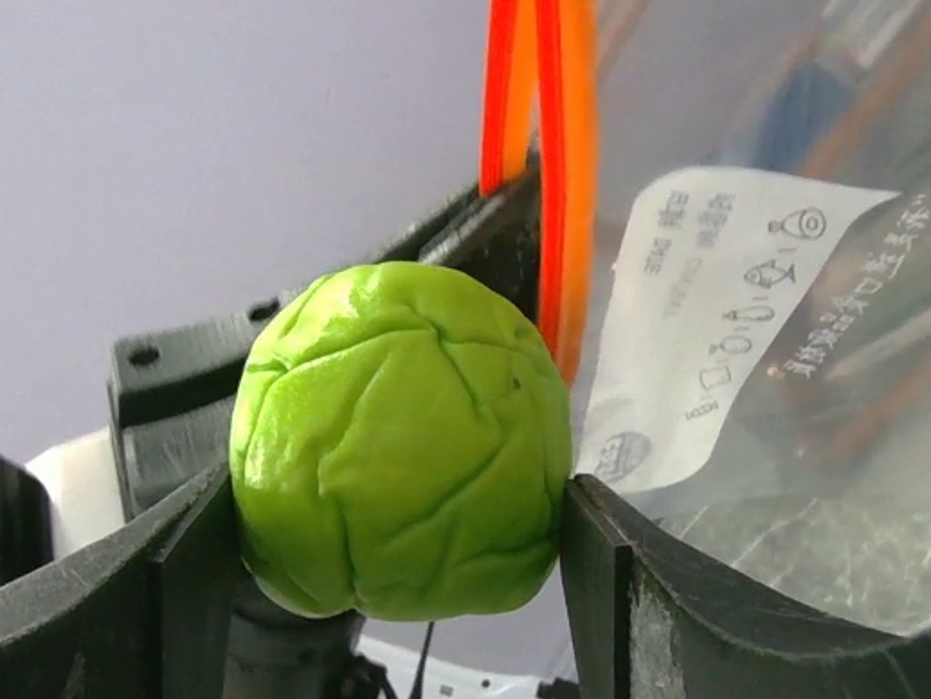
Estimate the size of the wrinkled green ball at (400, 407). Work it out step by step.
Real span ≈ 6.0 cm
Endpoints: (400, 263), (400, 620)
Span in pixels = 620 - 263 = 357 px
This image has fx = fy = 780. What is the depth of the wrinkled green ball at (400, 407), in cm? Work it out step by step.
Distance = focal length * real span / span in pixels = 780 * 6.0 / 357 = 13.1 cm
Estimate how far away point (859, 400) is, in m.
0.55
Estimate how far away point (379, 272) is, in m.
0.13
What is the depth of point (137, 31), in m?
0.65
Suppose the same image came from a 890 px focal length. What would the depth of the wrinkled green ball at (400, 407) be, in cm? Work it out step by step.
Distance = focal length * real span / span in pixels = 890 * 6.0 / 357 = 15.0 cm
